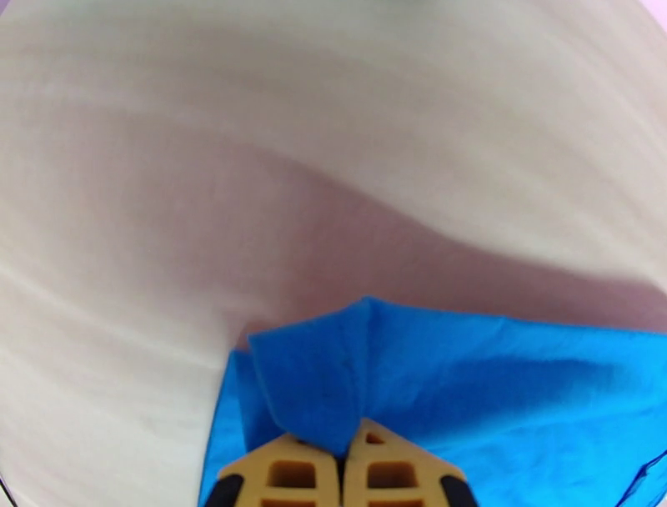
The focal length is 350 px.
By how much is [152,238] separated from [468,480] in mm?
192

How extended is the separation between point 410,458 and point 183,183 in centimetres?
12.0

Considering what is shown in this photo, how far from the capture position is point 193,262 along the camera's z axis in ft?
0.42

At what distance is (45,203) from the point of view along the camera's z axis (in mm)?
114

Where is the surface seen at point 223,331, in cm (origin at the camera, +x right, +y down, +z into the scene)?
(-4.5, 2.7, 13.0)

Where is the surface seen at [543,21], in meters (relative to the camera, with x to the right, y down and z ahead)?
(0.124, -0.144, 0.140)

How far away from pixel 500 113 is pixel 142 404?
0.21 m

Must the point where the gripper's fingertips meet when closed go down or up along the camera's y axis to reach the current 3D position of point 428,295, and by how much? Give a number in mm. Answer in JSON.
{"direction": "up", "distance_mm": 34}

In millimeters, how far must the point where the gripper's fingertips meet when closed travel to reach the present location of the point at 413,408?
56

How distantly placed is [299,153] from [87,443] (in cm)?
17.9

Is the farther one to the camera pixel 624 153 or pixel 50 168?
pixel 624 153

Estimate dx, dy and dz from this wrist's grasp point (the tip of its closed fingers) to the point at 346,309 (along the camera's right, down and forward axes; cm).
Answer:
(0.1, -3.0, 4.3)

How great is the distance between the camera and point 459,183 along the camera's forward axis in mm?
138

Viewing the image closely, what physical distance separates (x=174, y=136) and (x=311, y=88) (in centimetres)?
5.8

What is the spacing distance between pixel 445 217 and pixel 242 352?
0.10m

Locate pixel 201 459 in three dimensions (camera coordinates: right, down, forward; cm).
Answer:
(-6.3, 9.1, 13.2)

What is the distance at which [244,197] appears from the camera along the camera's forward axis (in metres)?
0.13

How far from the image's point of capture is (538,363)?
0.15m

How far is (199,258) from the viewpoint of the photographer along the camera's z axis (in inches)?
5.00

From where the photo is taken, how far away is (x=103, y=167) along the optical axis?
0.388 feet

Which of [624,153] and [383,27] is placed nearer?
[383,27]

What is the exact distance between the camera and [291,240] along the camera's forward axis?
0.13 m

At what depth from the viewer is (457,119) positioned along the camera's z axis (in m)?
0.14

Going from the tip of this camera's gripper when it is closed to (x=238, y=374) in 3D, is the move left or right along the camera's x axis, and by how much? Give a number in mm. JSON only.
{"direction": "left", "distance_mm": 42}
